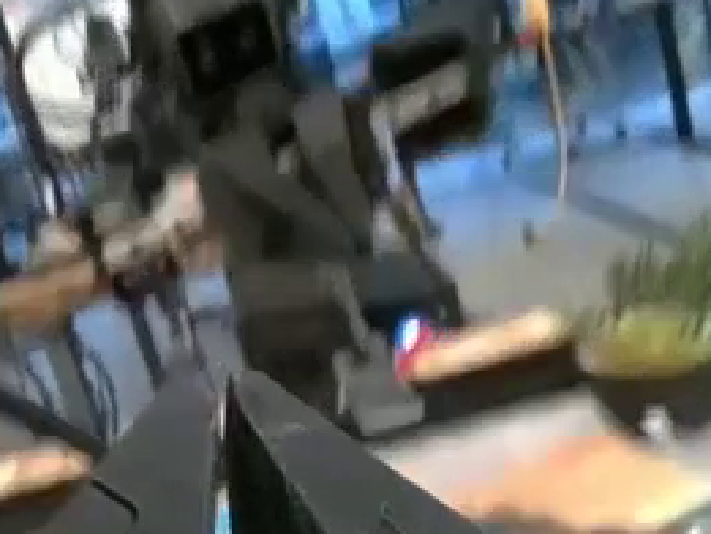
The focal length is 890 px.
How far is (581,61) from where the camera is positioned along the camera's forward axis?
4.074 meters

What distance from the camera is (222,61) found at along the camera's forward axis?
0.358 metres

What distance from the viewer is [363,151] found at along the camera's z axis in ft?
1.132

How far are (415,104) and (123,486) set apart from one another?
12.91 inches

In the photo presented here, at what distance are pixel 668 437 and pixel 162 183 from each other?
36.2 centimetres

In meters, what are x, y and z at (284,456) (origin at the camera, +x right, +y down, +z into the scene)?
(-0.007, 0.017, 0.082)

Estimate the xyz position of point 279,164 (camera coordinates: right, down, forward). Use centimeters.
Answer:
(-3.1, -4.1, 36.1)

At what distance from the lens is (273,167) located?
36.2cm

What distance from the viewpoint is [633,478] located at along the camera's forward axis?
0.551 metres

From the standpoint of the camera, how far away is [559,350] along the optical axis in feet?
2.201

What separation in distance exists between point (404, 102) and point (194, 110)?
0.087 meters

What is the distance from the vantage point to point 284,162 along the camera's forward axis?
36.1 cm

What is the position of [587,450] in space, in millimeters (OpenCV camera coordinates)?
(137, 112, 585)

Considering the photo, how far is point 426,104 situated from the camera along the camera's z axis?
387 mm

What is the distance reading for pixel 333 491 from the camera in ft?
0.245
